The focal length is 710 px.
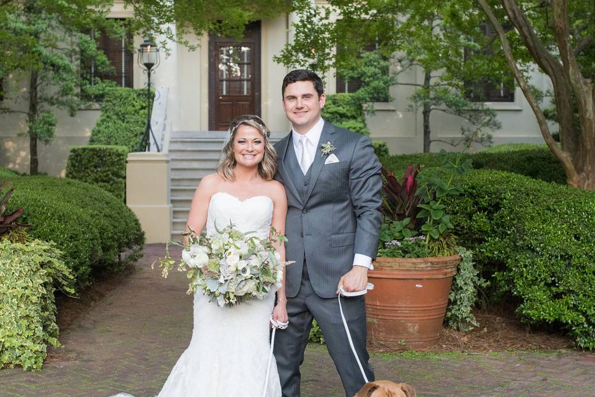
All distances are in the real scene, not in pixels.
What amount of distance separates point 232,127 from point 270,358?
1.34 m

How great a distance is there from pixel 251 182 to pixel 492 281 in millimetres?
4230

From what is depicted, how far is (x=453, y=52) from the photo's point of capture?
1260 cm

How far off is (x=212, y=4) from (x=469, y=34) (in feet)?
14.0

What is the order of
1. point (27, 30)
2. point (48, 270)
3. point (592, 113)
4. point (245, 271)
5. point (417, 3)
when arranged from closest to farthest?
point (245, 271) < point (48, 270) < point (592, 113) < point (417, 3) < point (27, 30)

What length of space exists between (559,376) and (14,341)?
4413mm

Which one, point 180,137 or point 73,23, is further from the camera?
point 180,137

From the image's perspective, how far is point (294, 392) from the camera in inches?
165

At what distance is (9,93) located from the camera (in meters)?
20.0

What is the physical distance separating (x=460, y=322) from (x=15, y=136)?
1659 centimetres

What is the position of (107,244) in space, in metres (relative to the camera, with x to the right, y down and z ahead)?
(-2.31, 0.56, 8.64)

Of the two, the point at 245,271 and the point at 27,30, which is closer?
the point at 245,271

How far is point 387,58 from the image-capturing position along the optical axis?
20.6 metres

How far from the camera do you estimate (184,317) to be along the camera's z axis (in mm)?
7883

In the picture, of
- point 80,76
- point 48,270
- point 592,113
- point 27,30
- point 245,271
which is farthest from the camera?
point 80,76

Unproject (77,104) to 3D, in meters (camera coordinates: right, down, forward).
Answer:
(-5.90, -2.52, 19.01)

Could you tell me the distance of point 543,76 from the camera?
20399 mm

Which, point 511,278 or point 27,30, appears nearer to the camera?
point 511,278

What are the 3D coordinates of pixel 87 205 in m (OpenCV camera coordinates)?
(-2.66, 0.09, 8.99)

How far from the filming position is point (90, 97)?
20.2 m

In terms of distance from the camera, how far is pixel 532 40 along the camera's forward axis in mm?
8572

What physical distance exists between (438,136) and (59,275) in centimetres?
1573

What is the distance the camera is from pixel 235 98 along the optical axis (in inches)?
830
